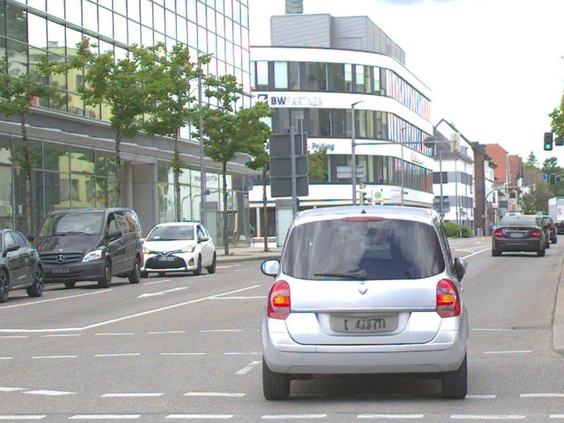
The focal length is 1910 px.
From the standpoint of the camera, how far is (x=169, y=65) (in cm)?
6283

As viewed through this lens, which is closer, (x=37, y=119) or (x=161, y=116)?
(x=37, y=119)

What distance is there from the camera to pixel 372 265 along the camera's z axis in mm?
14632

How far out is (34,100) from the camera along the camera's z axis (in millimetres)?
52262

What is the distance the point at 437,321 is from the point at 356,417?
3.45ft

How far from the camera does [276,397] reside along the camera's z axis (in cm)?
1580

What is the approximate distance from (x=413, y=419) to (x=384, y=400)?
150cm

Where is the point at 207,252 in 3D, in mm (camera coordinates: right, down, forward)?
(-2049, 1114, 52702)

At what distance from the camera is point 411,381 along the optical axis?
49.8ft

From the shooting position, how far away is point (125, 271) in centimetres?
4415

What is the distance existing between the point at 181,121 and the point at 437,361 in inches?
2271

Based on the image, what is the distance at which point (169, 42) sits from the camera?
236 ft

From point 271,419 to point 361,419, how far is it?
656mm

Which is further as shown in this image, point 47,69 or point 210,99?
point 210,99

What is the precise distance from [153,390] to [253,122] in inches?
2514

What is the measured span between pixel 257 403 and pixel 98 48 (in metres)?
47.6

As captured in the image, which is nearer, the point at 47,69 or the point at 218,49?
the point at 47,69

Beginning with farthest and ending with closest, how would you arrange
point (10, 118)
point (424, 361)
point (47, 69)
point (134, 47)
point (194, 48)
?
point (194, 48) > point (134, 47) > point (10, 118) > point (47, 69) > point (424, 361)

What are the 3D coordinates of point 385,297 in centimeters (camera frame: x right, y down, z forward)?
(79, 65, 1449)

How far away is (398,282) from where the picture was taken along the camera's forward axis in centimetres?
1461

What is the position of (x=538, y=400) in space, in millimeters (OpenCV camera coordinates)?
(2055, 1510, 15206)

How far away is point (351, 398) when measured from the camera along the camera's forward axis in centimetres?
1561

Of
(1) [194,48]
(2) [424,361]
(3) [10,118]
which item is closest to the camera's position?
(2) [424,361]
